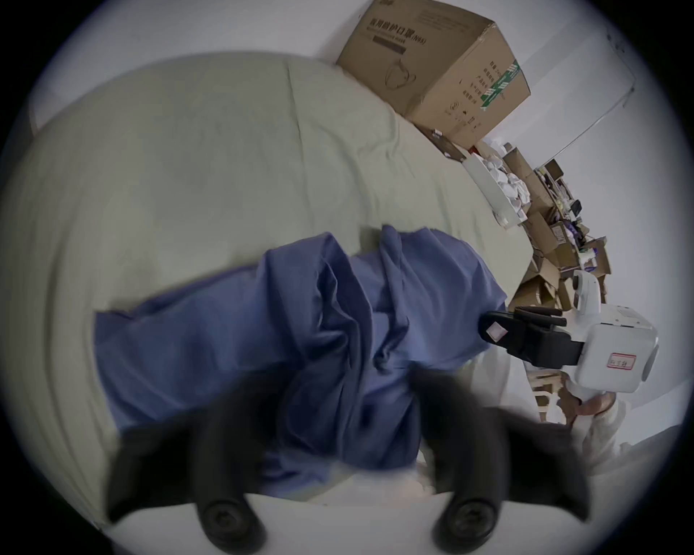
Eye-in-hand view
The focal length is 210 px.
Depth comparison between point (259, 193) and point (312, 275): which is farther? Use a full sentence.
Between point (312, 275) and point (259, 193), the one that lies farther from the camera is point (259, 193).
What's the depth of point (453, 316) in this frame? Use a full sentence.
From the viewpoint of this photo, point (453, 316) is 0.190 m away.
Estimate how far from the lens point (455, 121) is. Use a full sentence.
Measured from the camera, point (455, 121) is 0.562 m away.
What depth would a depth sensor at the camera report for point (411, 272)? Use a full sentence.
Point (411, 272) appears at a camera distance of 0.184 m.
How far from point (502, 249) is point (411, 272)? Use a full sentence.
Measured point to point, point (411, 272) and point (502, 249) are 0.423 m apart.
Which object has the greater depth, point (475, 248) or point (502, 249)? Use a full sentence.
Of point (475, 248) and point (502, 249), the one farther from the camera is point (502, 249).
need distance point (453, 316) to point (475, 248)
Use a full sentence.
The direct distance between point (453, 316) and point (475, 248) works out to 0.223 m.
